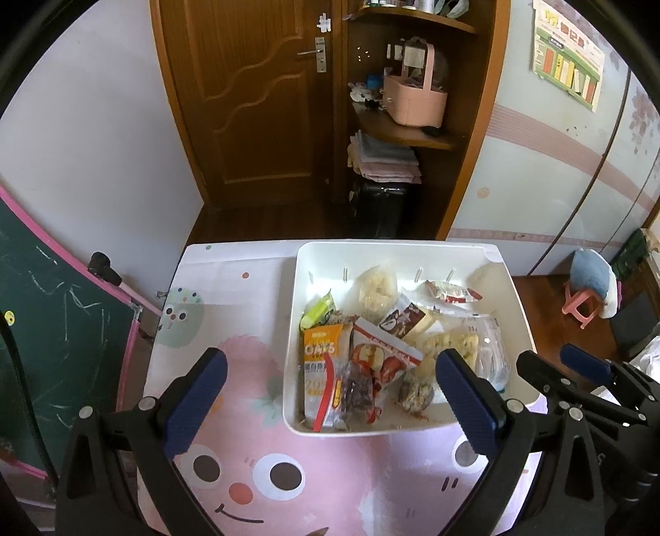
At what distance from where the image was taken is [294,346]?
0.931ft

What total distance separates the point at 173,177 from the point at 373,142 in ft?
3.424

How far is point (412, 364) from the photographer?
0.272 meters

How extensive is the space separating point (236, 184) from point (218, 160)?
20.3 centimetres

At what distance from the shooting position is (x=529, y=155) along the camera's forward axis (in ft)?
1.939

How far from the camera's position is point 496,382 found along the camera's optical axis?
0.860 feet

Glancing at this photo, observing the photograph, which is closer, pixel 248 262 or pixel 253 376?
pixel 253 376

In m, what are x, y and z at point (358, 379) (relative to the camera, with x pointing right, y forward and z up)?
(0.034, 0.264, -0.111)

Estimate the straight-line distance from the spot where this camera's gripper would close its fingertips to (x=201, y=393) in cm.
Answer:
6.9

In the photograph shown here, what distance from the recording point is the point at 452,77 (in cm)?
54.2

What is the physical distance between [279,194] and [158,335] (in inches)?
51.06

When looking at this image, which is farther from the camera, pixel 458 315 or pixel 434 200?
pixel 434 200

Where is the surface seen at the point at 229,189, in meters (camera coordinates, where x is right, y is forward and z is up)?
(-0.614, 1.436, 0.563)

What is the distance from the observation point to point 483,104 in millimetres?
471

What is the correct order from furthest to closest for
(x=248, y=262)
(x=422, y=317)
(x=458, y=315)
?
(x=248, y=262), (x=458, y=315), (x=422, y=317)

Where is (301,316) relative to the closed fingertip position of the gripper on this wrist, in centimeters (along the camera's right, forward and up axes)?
(-3.4, 20.2, -1.5)

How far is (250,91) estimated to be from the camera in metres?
0.954

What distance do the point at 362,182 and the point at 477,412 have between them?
107.6 centimetres

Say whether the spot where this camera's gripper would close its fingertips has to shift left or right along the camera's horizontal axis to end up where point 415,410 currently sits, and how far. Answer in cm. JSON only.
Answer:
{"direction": "right", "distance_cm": 10.7}

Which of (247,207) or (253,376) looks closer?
(253,376)

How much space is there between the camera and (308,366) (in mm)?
282

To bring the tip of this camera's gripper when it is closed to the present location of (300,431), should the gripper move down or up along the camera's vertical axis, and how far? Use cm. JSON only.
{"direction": "down", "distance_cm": 11.2}

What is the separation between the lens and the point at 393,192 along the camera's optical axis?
1027 mm

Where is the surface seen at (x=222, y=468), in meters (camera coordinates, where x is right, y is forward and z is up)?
(-0.141, 0.246, -0.253)

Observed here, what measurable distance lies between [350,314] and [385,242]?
11.9 cm

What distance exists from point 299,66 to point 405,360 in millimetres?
1255

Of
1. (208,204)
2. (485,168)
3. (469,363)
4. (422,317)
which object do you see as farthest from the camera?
(208,204)
